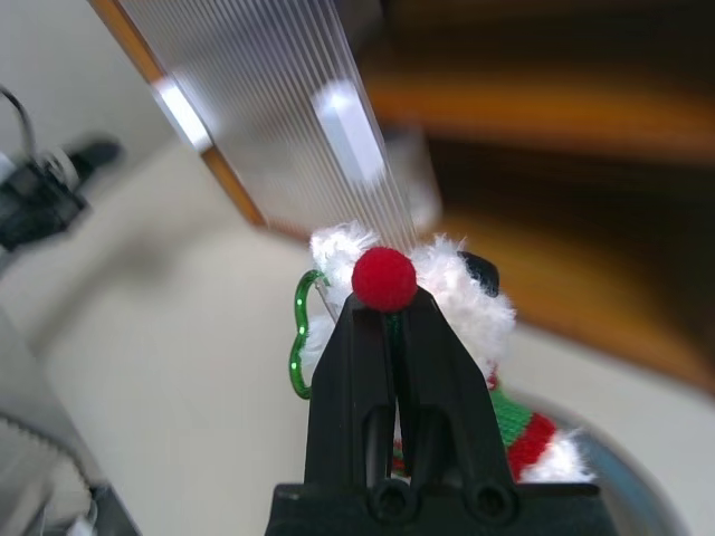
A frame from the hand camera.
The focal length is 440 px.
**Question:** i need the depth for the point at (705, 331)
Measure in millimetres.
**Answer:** That's 246 mm.

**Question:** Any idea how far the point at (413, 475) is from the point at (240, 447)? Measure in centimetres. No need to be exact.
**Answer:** It's about 31 cm.

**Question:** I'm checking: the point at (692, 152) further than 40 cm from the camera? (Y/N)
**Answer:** N

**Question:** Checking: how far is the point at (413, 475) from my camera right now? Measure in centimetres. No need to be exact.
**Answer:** It's 7 cm away.

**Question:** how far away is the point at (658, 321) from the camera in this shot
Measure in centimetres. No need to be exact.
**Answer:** The point at (658, 321) sits about 26 cm away.

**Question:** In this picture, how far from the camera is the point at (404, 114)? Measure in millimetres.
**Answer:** About 251 mm.

